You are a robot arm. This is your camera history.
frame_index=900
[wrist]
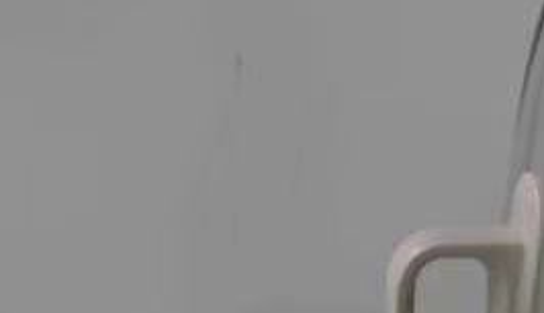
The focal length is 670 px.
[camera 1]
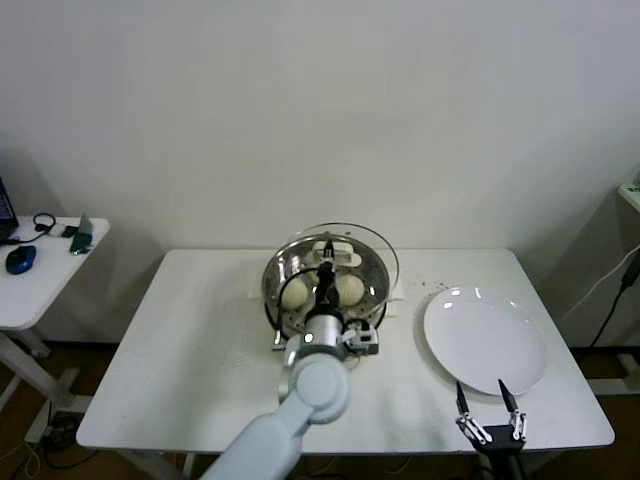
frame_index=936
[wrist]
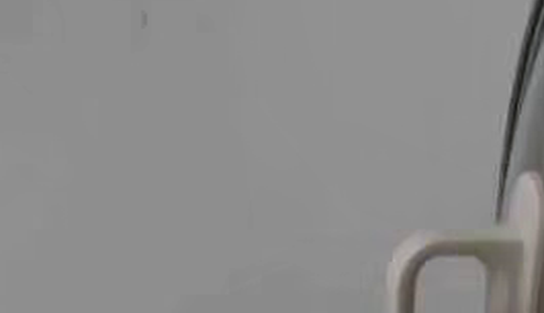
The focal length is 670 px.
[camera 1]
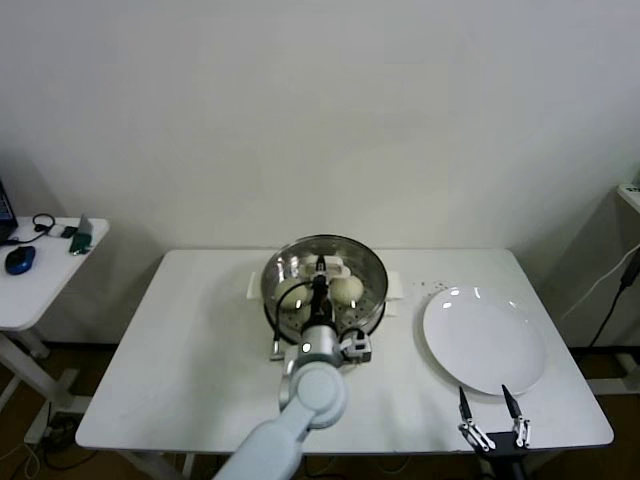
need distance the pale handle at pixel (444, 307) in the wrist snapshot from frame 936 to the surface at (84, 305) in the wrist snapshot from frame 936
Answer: It comes to 27.9 centimetres.
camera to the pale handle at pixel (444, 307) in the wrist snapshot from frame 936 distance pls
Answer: The pale handle at pixel (444, 307) in the wrist snapshot from frame 936 sits about 50.7 centimetres away.
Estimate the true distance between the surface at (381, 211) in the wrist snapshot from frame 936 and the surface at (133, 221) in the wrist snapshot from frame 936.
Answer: My estimate is 18.9 centimetres.
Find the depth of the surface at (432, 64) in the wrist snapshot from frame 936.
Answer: It's 50.9 centimetres away.
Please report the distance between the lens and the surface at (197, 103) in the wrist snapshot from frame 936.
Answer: 52.6 centimetres.
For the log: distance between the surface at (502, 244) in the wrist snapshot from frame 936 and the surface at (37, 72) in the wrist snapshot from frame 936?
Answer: They're about 40.8 centimetres apart.
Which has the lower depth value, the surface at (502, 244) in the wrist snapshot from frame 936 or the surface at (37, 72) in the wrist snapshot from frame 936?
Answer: The surface at (502, 244) in the wrist snapshot from frame 936 is closer.
